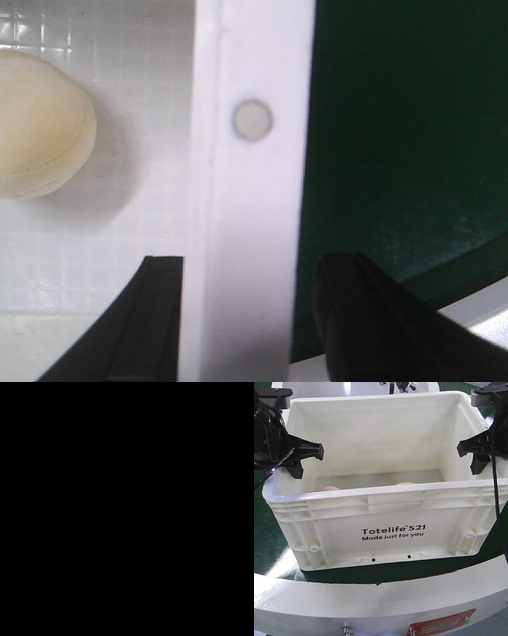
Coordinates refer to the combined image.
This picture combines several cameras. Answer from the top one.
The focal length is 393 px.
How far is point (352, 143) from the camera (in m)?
0.28
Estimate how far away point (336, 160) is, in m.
0.28
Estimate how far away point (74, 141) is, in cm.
22.3
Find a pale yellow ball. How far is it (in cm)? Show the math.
Pixel: (39, 128)
Edge pixels: (48, 63), (48, 193)
Apparent size = 193 - 63 = 130 px
True size ~ 7.5 cm
Depth = focal length * true size / apparent size = 393 * 7.5 / 130 = 22.7 cm
